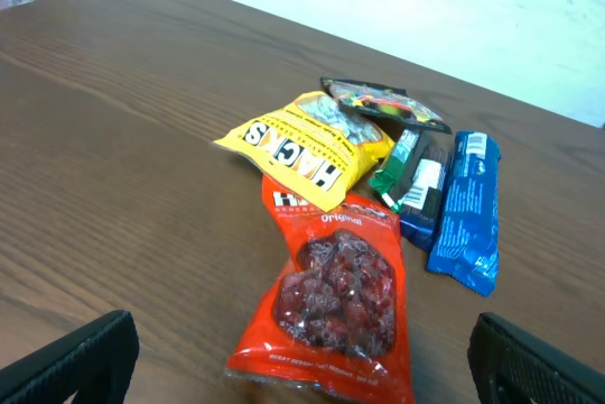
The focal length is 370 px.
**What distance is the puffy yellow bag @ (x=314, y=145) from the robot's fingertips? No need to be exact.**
Approximately 21 cm.

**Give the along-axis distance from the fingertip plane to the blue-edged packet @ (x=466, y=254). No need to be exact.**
16 cm from the fingertips.

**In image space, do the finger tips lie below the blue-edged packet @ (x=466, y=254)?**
Yes.

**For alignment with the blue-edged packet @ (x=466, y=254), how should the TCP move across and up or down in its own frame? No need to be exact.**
You'd move 13 cm right and 8 cm down.

